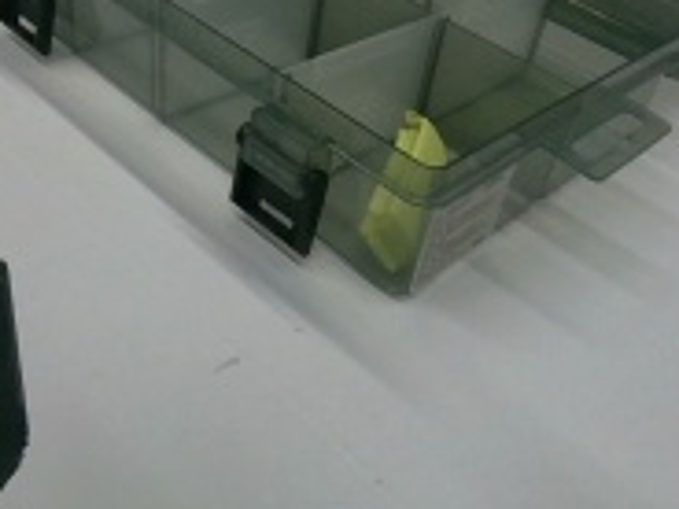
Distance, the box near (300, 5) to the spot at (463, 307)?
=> Close to 4.6 inches.
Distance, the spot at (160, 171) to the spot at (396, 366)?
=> Close to 3.5 inches.
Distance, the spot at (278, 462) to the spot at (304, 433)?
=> Close to 0.3 inches.
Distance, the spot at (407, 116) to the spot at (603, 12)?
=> Close to 3.2 inches.
